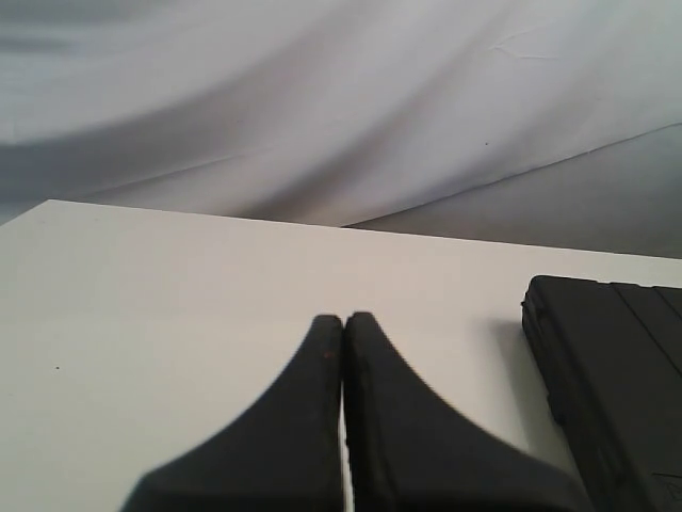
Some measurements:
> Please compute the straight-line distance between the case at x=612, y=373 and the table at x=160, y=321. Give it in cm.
37.8 cm
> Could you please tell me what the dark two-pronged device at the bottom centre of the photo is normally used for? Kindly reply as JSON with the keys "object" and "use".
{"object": "gripper", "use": "grasping and holding objects"}
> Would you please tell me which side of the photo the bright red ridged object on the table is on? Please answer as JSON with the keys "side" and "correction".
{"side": "right", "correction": "The ridged object on the table is black, not bright red."}
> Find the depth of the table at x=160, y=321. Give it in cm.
49.5 cm
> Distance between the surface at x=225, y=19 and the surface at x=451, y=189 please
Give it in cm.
46.7 cm
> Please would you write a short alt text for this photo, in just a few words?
Robot gripper over a white table
